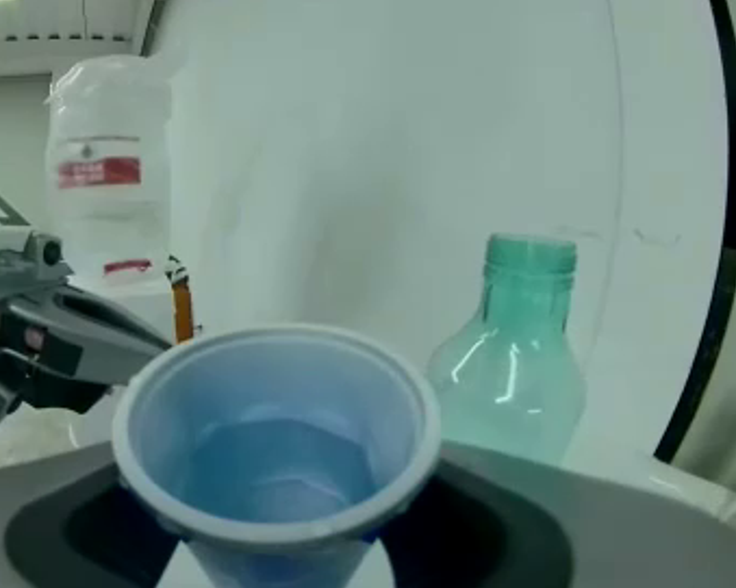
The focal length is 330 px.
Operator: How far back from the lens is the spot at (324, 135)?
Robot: 58.4 centimetres.
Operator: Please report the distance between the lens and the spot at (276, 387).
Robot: 9.6 centimetres.
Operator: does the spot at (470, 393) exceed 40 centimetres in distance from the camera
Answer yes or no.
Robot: No.
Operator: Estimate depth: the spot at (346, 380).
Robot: 9.6 centimetres.
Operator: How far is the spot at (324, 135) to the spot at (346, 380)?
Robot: 59.2 centimetres.
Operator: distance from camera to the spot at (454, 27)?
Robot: 35.3 centimetres.
